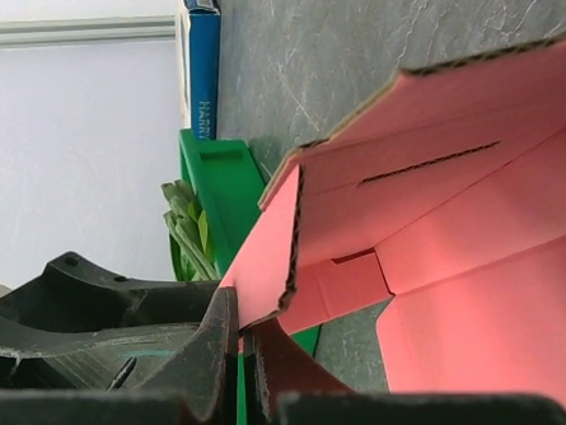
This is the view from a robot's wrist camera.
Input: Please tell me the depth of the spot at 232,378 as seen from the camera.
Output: 8.5 cm from the camera.
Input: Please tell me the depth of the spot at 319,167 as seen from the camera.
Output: 9.8 cm from the camera.
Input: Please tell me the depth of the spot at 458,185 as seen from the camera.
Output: 15.4 cm from the camera.
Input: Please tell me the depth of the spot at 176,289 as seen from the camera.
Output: 24.1 cm from the camera.
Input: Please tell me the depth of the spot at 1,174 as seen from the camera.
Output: 76.2 cm from the camera.
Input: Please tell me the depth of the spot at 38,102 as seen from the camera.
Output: 79.8 cm from the camera.
